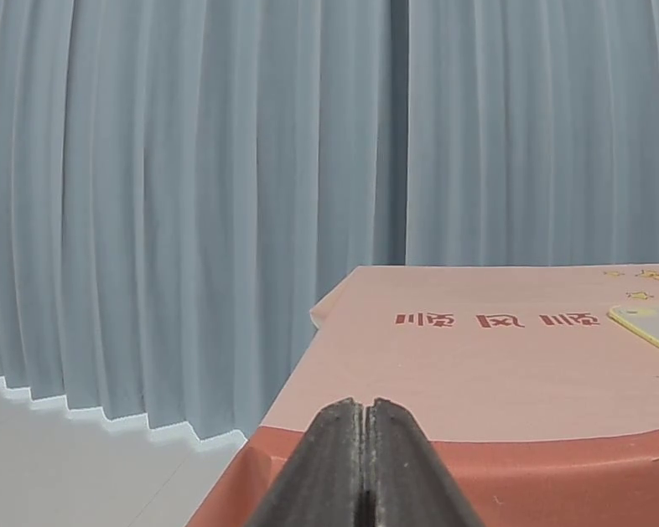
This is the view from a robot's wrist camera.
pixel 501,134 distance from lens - 47in.
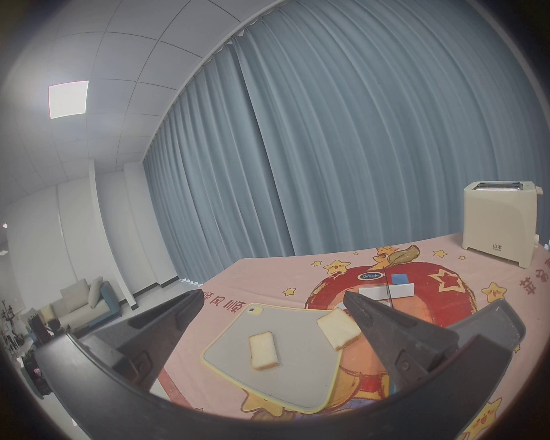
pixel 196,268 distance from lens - 85in.
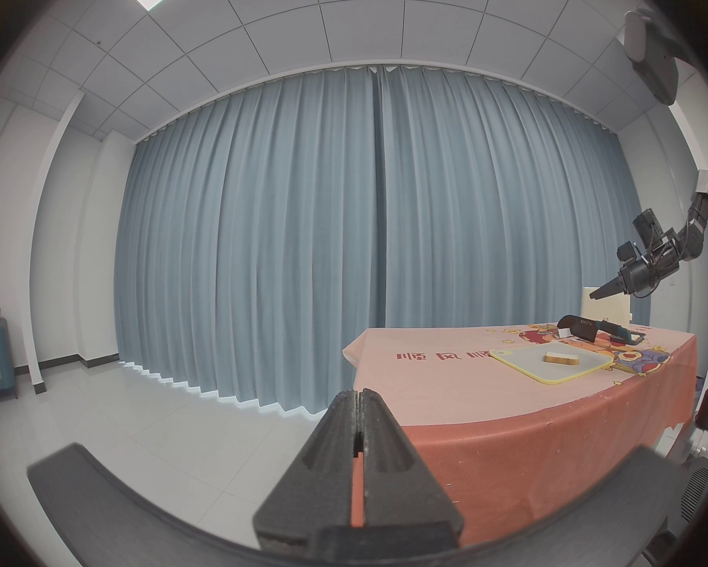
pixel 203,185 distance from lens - 54in.
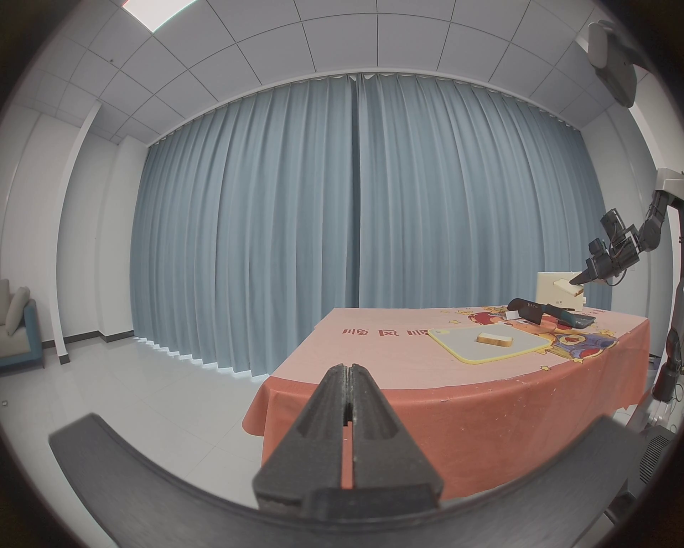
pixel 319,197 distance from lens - 51in.
